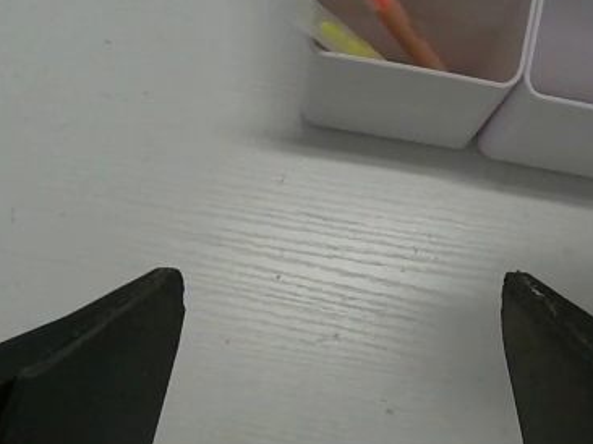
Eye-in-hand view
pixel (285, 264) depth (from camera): 30.9cm
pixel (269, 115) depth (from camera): 33.2cm
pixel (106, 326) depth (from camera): 11.1cm
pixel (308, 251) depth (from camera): 31.1cm
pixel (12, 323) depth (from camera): 29.6cm
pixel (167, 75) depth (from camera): 33.7cm
